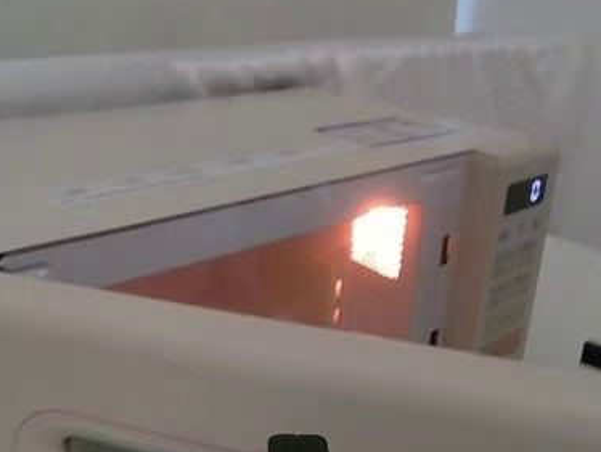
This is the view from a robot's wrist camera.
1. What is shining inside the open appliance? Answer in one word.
Light
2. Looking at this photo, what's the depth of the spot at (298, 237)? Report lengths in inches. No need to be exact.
Depth: 14 inches.
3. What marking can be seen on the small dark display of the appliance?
The display shows a glowing character that looks like a zero.
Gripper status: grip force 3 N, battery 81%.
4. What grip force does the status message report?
The reported grip force is 3 N.
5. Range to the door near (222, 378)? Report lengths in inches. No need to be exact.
7 inches.
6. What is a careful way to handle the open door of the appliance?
Swing it gently, without slamming
